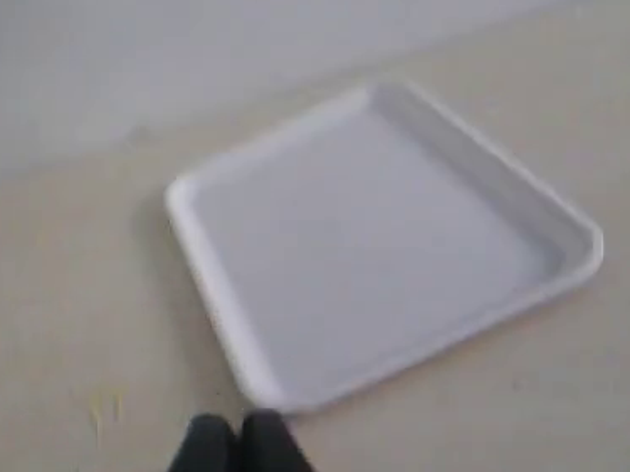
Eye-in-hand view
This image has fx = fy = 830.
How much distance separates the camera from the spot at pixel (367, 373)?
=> 40.8 cm
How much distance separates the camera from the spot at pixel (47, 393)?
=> 47.1 cm
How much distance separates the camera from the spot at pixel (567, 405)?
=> 37.1 cm
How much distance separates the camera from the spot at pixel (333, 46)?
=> 64.6 cm
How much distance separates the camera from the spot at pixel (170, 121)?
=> 68.1 cm
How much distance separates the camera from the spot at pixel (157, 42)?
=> 63.2 cm
